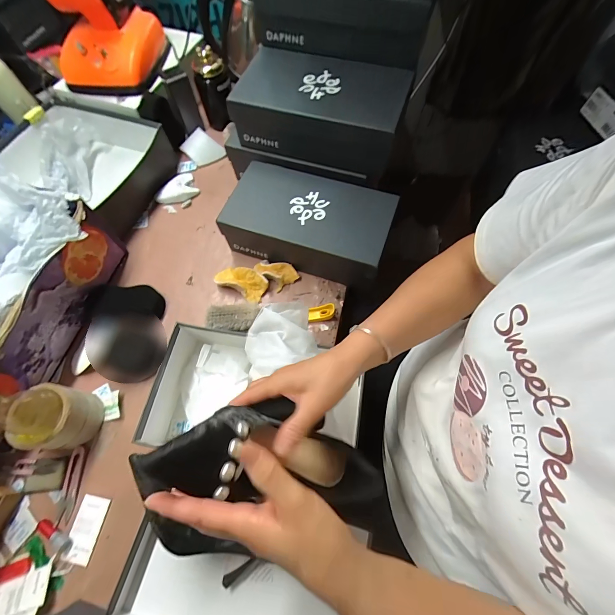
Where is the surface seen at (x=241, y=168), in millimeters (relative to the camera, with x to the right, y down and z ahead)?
(-140, -296, 669)

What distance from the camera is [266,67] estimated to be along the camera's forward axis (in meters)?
0.665

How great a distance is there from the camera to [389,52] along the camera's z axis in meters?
0.554

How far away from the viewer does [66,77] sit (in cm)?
65.3

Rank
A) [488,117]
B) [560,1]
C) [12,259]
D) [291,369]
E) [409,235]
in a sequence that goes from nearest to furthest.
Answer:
[291,369] → [12,259] → [560,1] → [488,117] → [409,235]

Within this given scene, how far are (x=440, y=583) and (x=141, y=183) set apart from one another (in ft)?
2.660

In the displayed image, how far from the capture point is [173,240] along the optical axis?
0.646 metres

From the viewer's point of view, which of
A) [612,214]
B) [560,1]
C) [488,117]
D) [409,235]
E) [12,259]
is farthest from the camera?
[409,235]

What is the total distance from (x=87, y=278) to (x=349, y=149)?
519 mm

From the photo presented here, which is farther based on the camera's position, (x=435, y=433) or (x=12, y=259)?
(x=12, y=259)

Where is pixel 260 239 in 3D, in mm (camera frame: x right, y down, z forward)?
(-84, -121, 558)

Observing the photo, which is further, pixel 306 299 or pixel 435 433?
pixel 306 299

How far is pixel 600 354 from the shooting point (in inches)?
7.53

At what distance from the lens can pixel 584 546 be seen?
18.1 centimetres

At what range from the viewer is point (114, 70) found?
62.9 centimetres

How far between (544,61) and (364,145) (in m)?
0.573

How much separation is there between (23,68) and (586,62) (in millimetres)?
1396

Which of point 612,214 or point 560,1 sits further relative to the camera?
point 560,1

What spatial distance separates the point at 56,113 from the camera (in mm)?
697

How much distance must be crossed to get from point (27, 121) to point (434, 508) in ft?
3.373

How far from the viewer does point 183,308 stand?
23.33 inches

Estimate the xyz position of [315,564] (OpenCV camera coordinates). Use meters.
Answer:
(0.005, 0.174, 0.212)

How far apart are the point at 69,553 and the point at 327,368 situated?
46.7 centimetres
